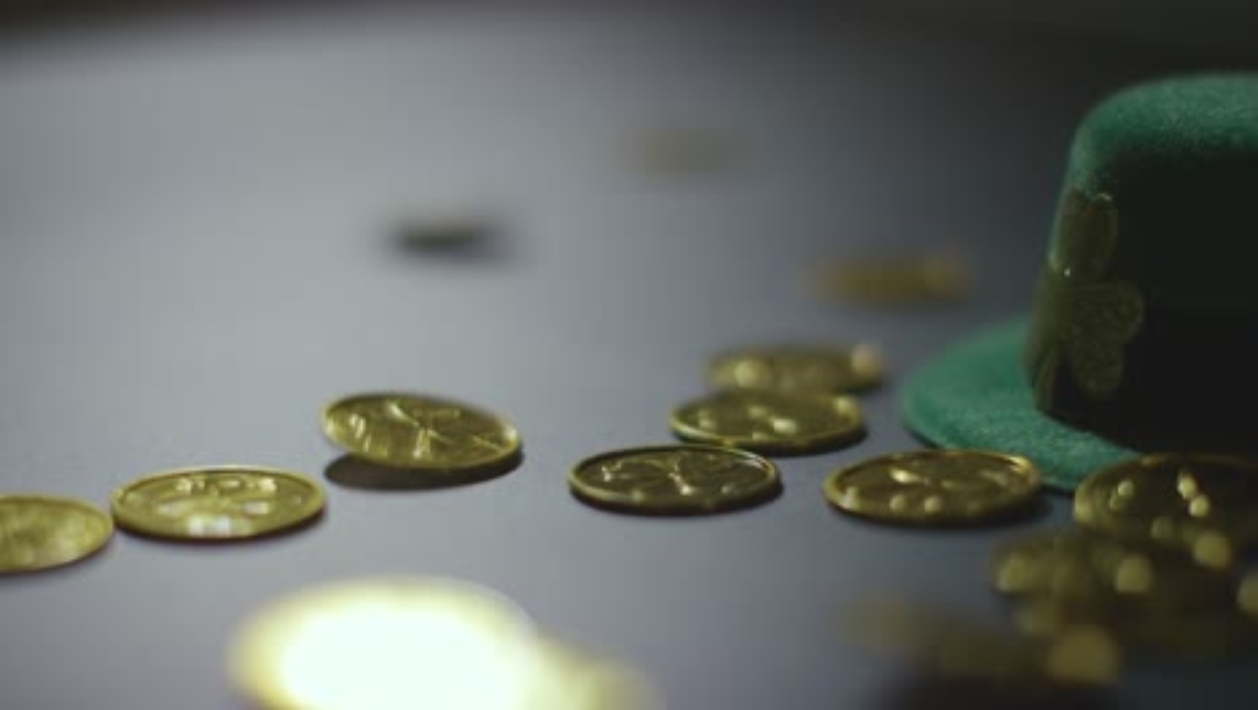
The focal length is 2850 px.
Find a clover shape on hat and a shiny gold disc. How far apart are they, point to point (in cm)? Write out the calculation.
Clover shape on hat: pixel (1081, 305), depth ≈ 48.3 cm
Shiny gold disc: pixel (936, 488), depth ≈ 47.2 cm
Offset in the image plane ≈ 4.0 cm
Depth offset = 48.3 - 47.2 = 1.1 cm
Distance = √(offset in the image plane² + depth offset²) = √(4.0² + 1.1²) = 4.1 cm
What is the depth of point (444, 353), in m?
0.590
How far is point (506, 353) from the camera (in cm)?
59.0
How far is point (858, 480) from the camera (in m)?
0.478
